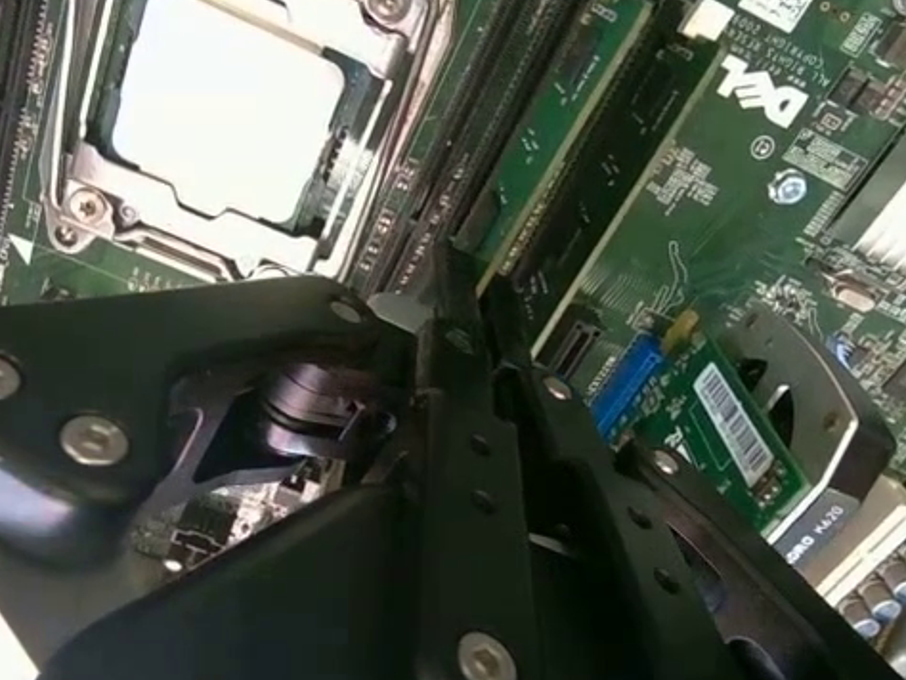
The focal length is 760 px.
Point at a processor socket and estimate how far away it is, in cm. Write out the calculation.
Position in the image: (258, 62)
Edges: (76, 55), (418, 118)
Span in the image = √((418 − 76)² + (118 − 55)²) = 348 px
Physical span ≈ 7.4 cm
Depth = focal length × physical span / span in the image = 760 × 7.4 / 348 = 16.2 cm
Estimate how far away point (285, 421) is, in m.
0.113
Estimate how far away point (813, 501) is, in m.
0.127
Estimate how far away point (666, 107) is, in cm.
13.9
